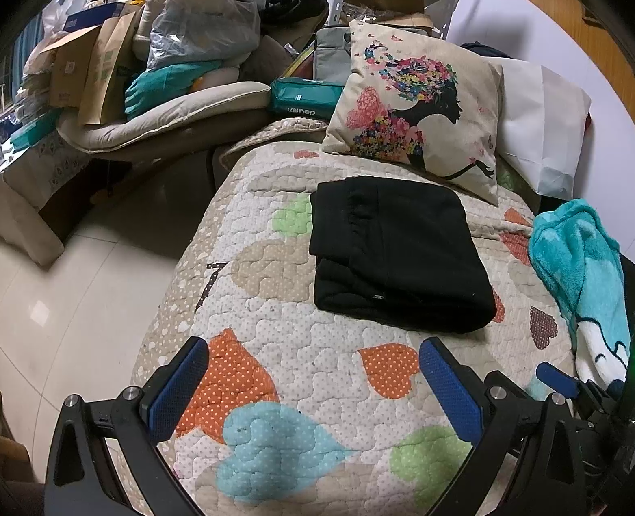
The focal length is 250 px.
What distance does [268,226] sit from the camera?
11.53 inches

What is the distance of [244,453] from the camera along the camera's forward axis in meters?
0.135

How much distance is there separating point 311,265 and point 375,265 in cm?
7.4

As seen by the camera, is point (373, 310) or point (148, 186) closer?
point (373, 310)

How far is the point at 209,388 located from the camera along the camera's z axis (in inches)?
6.59

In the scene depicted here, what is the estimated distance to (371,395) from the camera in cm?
18.0

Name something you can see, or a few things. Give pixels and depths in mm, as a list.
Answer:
- printed pillow (413, 109): 372 mm
- quilted bed (275, 317): 216 mm

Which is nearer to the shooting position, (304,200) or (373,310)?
(373,310)

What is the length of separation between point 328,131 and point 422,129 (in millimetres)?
179

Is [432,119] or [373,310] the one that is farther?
[432,119]

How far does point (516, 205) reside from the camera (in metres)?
0.447

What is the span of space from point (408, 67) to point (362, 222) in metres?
0.377

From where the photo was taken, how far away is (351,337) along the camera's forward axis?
21.4cm

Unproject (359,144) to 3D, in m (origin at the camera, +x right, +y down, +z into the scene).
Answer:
(0.079, -0.213, 0.429)

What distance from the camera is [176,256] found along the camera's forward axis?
0.680 metres

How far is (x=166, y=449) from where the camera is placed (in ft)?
0.418

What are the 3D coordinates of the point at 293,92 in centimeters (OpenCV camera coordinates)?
(-5.3, -37.2, 47.0)

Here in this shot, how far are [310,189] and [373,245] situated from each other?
15.4 cm
